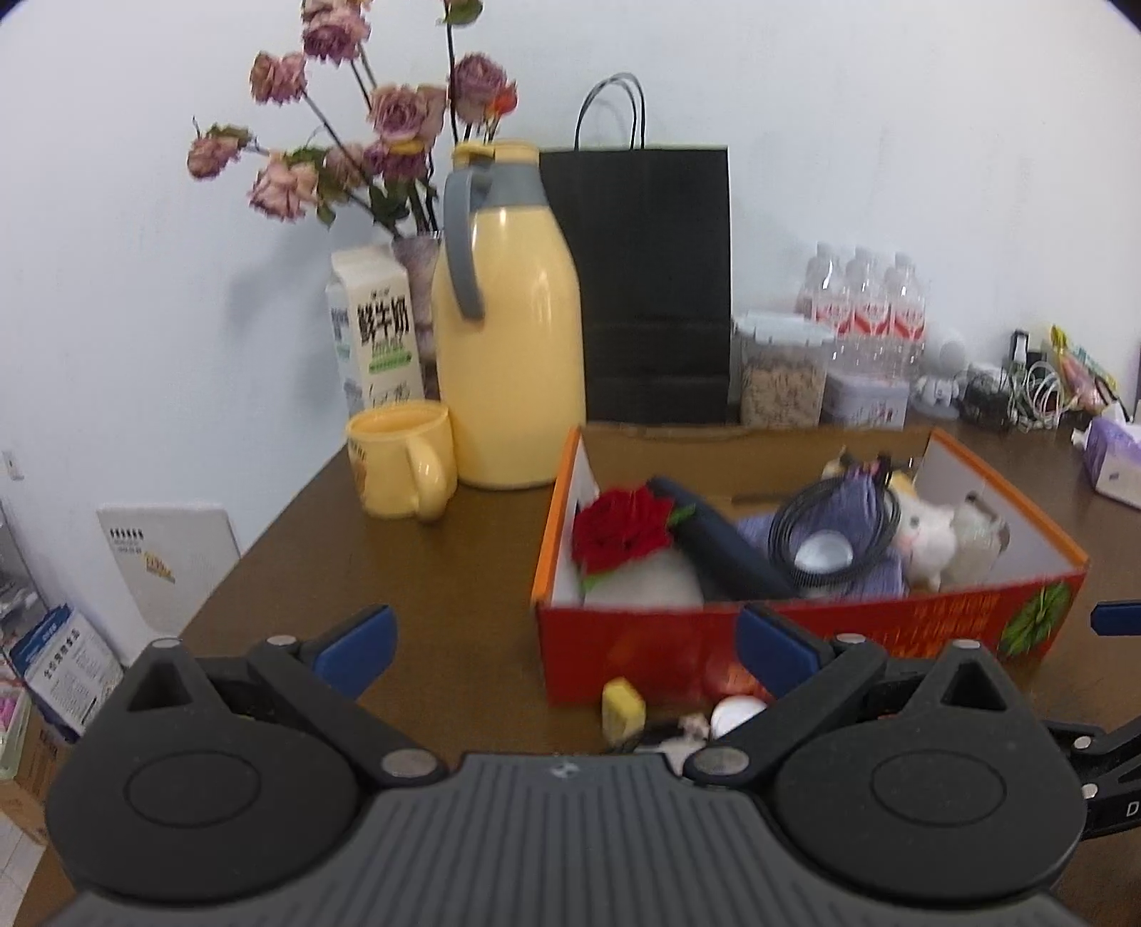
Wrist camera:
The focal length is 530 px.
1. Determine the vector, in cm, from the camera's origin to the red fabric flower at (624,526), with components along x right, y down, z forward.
[3.0, 2.6, 28.1]
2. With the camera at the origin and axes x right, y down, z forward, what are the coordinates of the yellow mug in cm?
[-13.5, -1.8, 42.2]
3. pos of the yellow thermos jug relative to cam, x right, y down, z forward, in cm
[-5.1, -15.6, 41.9]
